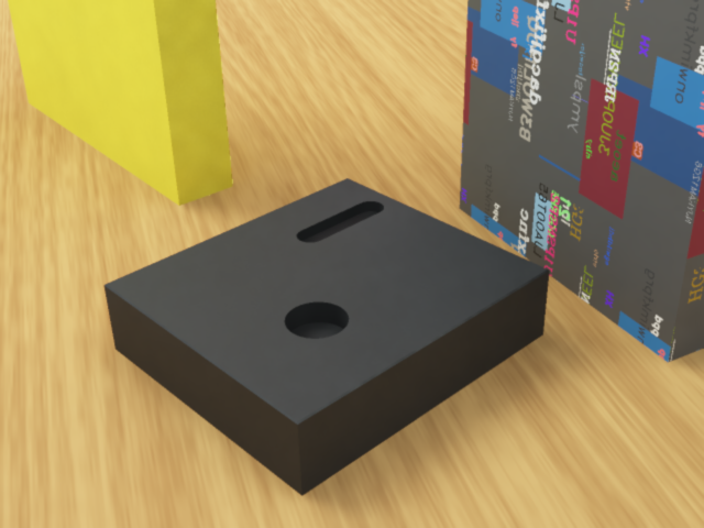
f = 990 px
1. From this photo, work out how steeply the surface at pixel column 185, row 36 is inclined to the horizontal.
About 90°.
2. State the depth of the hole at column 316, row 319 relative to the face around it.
About 8 millimetres.
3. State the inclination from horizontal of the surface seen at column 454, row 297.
About 0°.
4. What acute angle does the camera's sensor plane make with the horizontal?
About 59°.
